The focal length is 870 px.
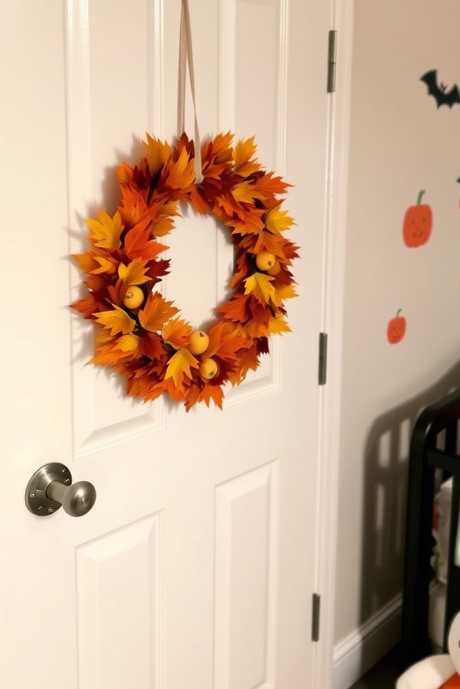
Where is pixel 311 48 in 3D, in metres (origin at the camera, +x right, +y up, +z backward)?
(0.17, 0.62, -1.78)

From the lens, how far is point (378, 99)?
2101 mm

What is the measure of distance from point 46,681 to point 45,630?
0.09 metres

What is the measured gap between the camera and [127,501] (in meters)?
1.60

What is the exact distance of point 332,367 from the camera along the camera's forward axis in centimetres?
203

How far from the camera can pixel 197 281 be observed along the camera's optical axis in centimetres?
163

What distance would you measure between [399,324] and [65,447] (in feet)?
3.90

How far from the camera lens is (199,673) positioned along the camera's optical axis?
72.0 inches

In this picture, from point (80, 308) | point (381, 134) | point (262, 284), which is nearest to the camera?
point (80, 308)

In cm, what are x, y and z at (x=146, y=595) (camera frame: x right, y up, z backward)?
(-16, -47, -167)

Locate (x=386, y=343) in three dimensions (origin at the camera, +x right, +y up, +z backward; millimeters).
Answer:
(419, 4, -2330)

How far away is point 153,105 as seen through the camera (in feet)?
4.83

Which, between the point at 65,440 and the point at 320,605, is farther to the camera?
the point at 320,605

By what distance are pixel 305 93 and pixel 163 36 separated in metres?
0.43

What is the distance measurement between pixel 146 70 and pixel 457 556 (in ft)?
4.25

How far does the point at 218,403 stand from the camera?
5.31 feet

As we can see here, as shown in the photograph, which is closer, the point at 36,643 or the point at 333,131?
the point at 36,643

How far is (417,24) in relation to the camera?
2184mm

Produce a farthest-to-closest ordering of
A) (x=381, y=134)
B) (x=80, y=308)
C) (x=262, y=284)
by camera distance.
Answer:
(x=381, y=134) → (x=262, y=284) → (x=80, y=308)

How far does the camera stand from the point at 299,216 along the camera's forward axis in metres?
1.84

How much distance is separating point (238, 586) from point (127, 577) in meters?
0.35

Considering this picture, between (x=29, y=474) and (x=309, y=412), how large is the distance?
2.53ft

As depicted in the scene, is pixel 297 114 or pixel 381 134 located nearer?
pixel 297 114
